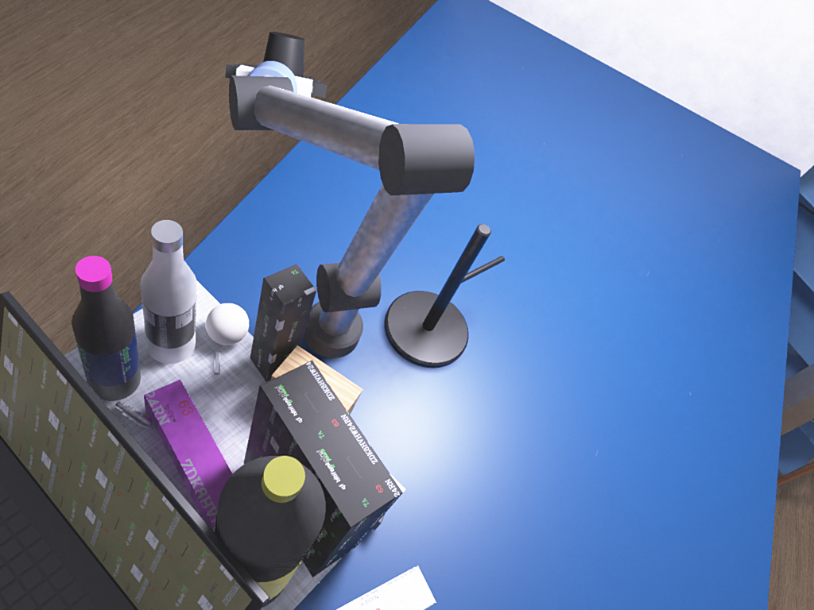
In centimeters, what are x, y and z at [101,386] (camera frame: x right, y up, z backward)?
(-35.3, -9.4, -74.4)

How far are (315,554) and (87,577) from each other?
0.23 meters

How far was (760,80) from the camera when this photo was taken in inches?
55.88

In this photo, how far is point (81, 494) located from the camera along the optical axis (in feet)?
2.06

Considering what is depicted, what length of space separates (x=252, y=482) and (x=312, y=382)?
0.15 meters

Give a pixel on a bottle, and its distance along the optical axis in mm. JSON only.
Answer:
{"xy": [168, 297], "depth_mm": 706}

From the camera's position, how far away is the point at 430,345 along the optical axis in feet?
3.07

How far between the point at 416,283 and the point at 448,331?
0.10 m

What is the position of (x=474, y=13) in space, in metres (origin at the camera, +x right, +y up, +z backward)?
(0.158, 0.680, -1.499)

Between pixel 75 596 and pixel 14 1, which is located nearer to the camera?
pixel 75 596

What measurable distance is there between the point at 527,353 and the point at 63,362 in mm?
651

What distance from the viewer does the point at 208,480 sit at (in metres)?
0.72

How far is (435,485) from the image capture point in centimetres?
83.4

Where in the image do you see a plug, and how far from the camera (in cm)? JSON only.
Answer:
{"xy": [133, 415], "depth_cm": 76.2}

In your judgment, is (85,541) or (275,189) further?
(275,189)

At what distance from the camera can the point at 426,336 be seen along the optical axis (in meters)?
0.94

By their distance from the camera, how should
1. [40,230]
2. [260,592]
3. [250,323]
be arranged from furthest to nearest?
[40,230]
[250,323]
[260,592]

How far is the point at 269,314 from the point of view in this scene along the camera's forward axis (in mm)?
739

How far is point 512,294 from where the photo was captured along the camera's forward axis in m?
1.05
